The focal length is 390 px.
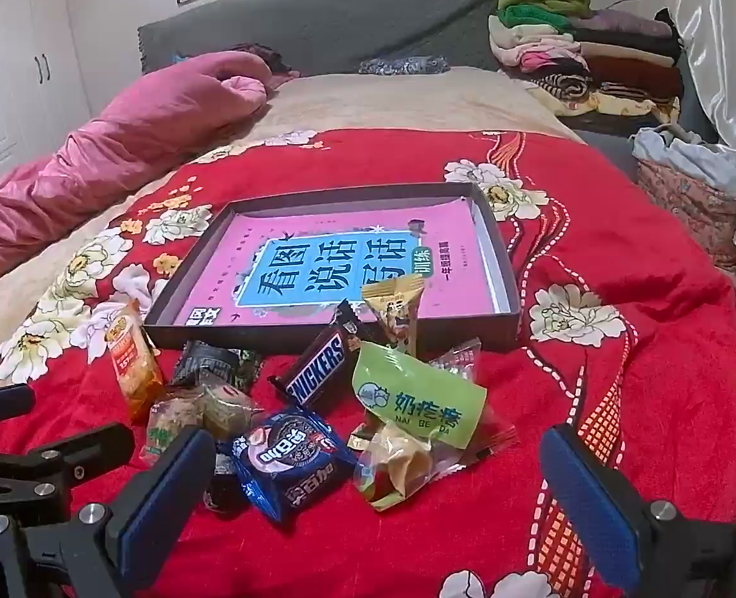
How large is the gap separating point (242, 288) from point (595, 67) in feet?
5.751

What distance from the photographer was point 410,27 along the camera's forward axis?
1.688m

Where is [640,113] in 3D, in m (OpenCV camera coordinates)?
(1.161, -0.816, 1.249)

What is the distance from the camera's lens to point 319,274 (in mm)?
366

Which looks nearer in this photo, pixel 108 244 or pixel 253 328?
pixel 253 328

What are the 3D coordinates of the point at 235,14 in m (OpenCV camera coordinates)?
(-0.769, -1.641, 1.724)

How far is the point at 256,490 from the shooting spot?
0.197 m

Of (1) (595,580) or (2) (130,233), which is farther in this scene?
(2) (130,233)

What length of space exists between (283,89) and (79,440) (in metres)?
1.782

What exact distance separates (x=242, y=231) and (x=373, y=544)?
0.372 m

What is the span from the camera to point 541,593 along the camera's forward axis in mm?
148

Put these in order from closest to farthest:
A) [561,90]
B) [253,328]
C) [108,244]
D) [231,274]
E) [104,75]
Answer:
1. [253,328]
2. [231,274]
3. [108,244]
4. [561,90]
5. [104,75]

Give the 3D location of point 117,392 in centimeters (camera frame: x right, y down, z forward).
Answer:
(-20.6, 7.4, 26.8)

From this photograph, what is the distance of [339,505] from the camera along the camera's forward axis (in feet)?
0.664

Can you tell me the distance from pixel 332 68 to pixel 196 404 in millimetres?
2079

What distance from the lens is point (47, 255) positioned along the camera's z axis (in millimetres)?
575

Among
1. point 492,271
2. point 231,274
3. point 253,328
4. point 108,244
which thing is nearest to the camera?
point 253,328

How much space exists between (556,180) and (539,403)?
14.84 inches

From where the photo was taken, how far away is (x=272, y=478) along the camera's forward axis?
0.197 metres

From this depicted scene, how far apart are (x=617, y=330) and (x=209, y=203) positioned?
53.2 cm

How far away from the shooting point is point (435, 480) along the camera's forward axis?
20.3cm

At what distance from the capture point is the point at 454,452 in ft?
0.657

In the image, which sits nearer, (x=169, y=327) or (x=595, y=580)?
(x=595, y=580)
